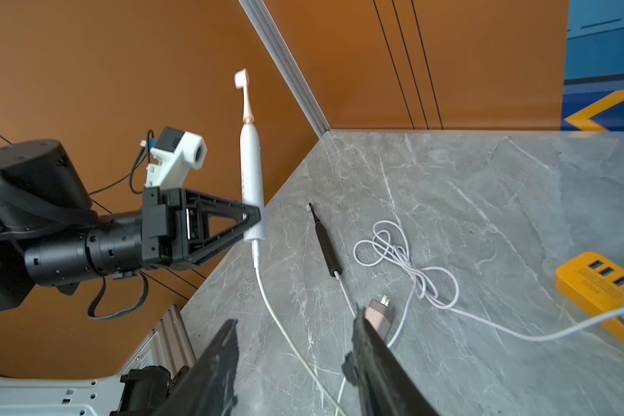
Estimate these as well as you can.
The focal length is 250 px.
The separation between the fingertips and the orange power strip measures 37 cm.
